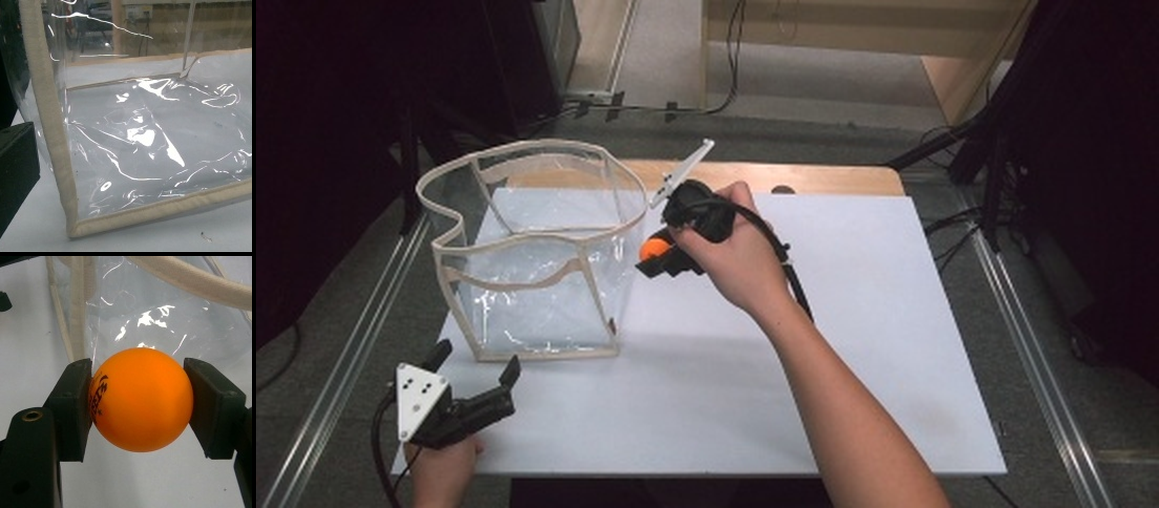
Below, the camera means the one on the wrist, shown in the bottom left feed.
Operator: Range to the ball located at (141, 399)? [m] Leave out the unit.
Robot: 0.083
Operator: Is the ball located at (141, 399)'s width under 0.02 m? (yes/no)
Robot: No
